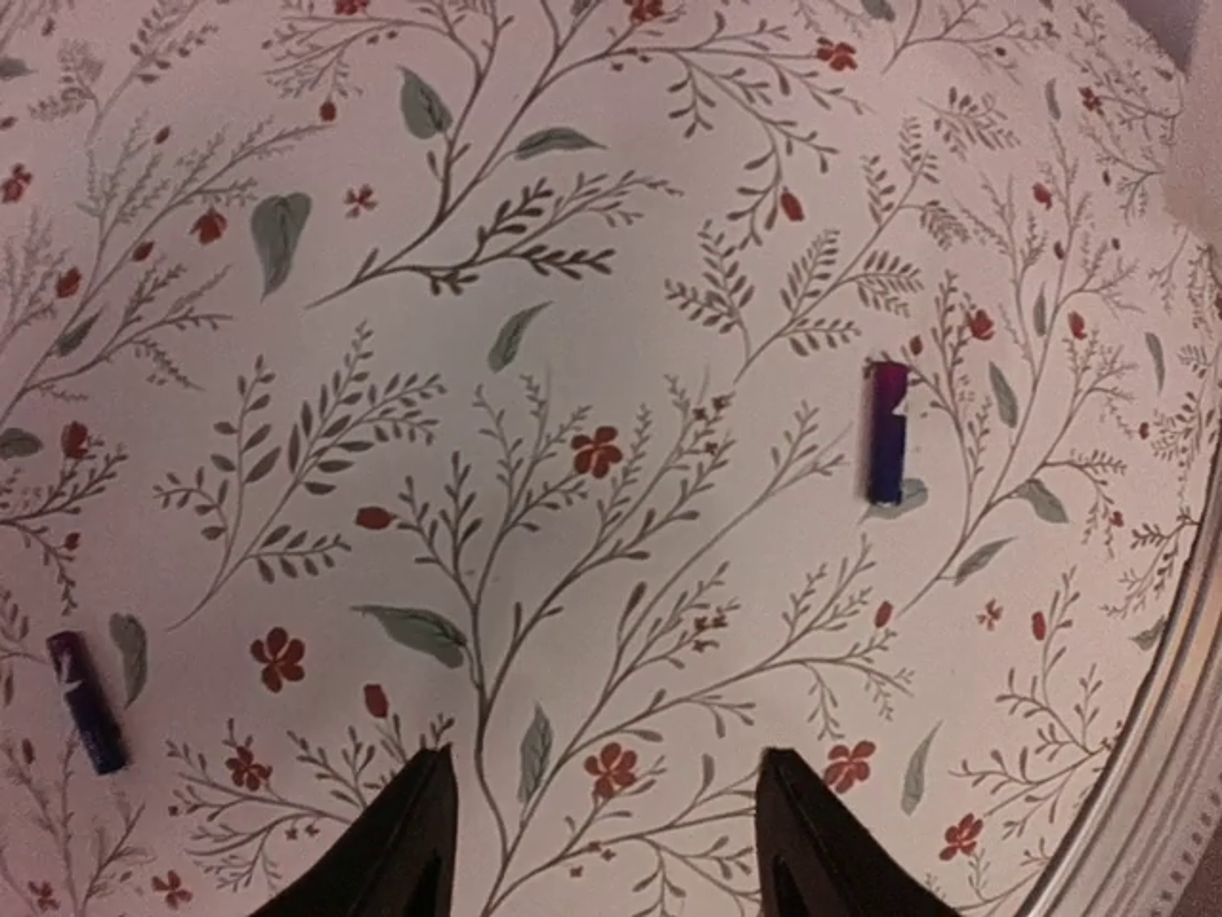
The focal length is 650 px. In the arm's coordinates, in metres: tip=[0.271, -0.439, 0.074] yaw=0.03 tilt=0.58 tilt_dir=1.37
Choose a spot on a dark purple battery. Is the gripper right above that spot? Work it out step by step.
Dark purple battery: at (69, 658)
Going straight down, the gripper lands at: (566, 683)
Gap right in the image ~ -0.147 m
Gap up in the image ~ -0.003 m
Image right, in the arm's axes = (cos(yaw), sin(yaw)) = (cos(0.03), sin(0.03)) = (1.000, 0.030)
Image up, in the arm's axes = (-sin(yaw), cos(yaw)) = (-0.030, 1.000)
Move = gap right * image right + gap up * image up = -0.147 * (1.000, 0.030) + (-0.003) * (-0.030, 1.000) = (-0.147, -0.007) m
New position = tip + move = (0.271, -0.439) + (-0.147, -0.007) = (0.124, -0.446) m
Distance to move = sqrt((-0.147)**2 + (-0.007)**2) = 0.147 m
Lined up (within 0.02 m)? 0.147 >= 0.02, so no
